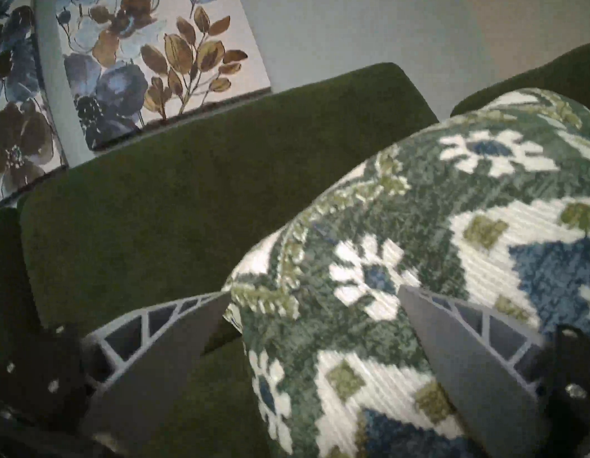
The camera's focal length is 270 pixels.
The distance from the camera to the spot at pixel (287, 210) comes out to 50.5 cm.
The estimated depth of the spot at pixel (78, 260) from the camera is 45.1 cm.
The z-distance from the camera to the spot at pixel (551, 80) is 31.7 cm.
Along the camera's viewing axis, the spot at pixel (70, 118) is 75.5 cm out.
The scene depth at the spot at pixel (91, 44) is 71.6 cm.
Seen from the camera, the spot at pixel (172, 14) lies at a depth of 77.0 cm.
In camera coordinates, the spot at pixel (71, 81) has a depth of 72.1 cm.
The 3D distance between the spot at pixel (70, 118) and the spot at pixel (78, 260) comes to 59.9 cm.
